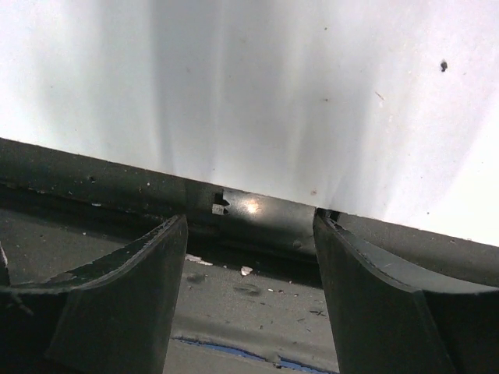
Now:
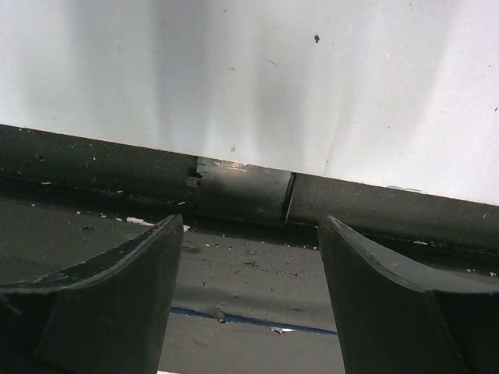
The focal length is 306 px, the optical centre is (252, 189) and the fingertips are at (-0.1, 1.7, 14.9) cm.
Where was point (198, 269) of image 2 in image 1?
[256, 312]
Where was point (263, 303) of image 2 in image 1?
[326, 352]
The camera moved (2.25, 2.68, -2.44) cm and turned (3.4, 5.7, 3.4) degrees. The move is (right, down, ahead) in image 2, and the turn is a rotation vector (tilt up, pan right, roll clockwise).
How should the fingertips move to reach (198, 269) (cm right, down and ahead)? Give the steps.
In image 1: (256, 312)
Lens distortion: small
Corrected for the turn = (256, 312) rotated by (-3.4, -5.7, -3.4) degrees = (233, 334)
Shift in y = 334 − 269 = 65 px
Pixels from centre = 334 − 189 = 145 px
Depth = (focal length × move down − pixels from centre × move ahead) / shift = (306 × 2.68 − 145 × (-2.44)) / 65 = (820.08 − (-353.8)) / 65 = 1173.88 / 65 = 18.1 cm
Right of the camera = (x − centre x) × depth / focal length = (198 − 252) × 18.1 / 306 = -3.2 cm
Down from the camera = (y − centre y) × depth / focal length = (269 − 189) × 18.1 / 306 = 4.7 cm
From the fingertips = (right, down, depth) − fingertips = (-3.2, 4.7, 18.1) − (-0.1, 1.7, 14.9) = (-3.1, 3.0, 3.2) cm
Would the fingertips close on that exact spot? no
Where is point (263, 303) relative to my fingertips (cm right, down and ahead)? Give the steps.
In image 1: (326, 352)
Lens distortion: small
Corrected for the turn = (326, 352) rotated by (-3.4, -5.7, -3.4) degrees = (306, 368)
Shift in y = 368 − 303 = 65 px
Pixels from centre = 368 − 189 = 179 px
Depth = (focal length × move down − pixels from centre × move ahead) / shift = (306 × 2.68 − 179 × (-2.44)) / 65 = (820.08 − (-436.76)) / 65 = 1256.84 / 65 = 19.3 cm
Right of the camera = (x − centre x) × depth / focal length = (263 − 252) × 19.3 / 306 = 0.7 cm
Down from the camera = (y − centre y) × depth / focal length = (303 − 189) × 19.3 / 306 = 7.2 cm
From the fingertips = (right, down, depth) − fingertips = (0.7, 7.2, 19.3) − (-0.1, 1.7, 14.9) = (0.8, 5.5, 4.4) cm
Would the fingertips close on that exact spot? no
